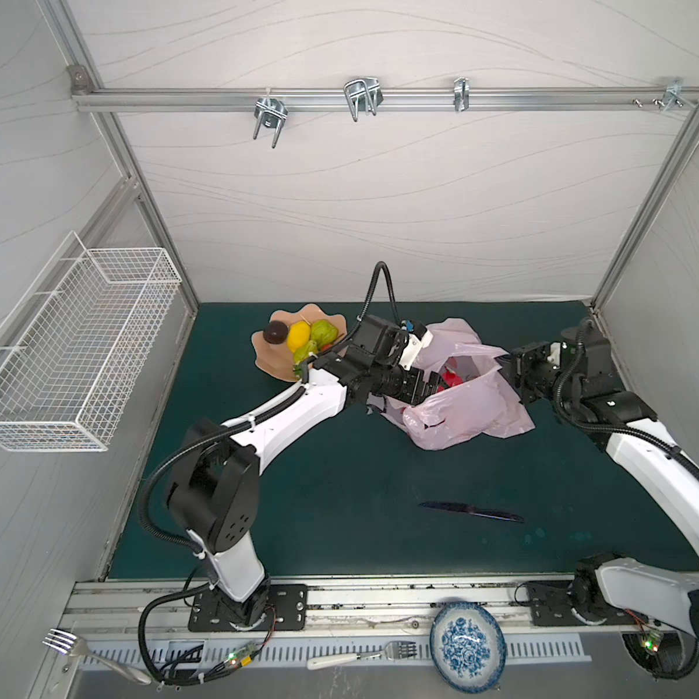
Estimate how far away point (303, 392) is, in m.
0.564
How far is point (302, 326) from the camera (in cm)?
111.8
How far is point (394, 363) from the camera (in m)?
0.731
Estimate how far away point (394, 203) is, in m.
1.011
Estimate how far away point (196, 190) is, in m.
0.997
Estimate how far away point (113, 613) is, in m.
0.760
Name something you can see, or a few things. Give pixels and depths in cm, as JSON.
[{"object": "white wire basket", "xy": [107, 309], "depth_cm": 78.6}, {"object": "dark purple plum", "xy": [274, 332], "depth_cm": 107.8}, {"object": "dark purple knife", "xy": [448, 506], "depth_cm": 87.2}, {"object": "white handled fork", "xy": [394, 649], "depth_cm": 71.4}, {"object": "yellow lemon", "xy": [299, 332], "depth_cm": 110.6}, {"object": "blue white patterned plate", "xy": [468, 643], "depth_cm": 71.3}]
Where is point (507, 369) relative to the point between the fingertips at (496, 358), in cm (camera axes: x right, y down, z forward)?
-0.1, 1.6, -7.4
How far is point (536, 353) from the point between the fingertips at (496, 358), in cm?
10.5
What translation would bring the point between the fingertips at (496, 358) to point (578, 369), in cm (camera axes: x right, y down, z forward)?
6.1, 0.8, -20.5
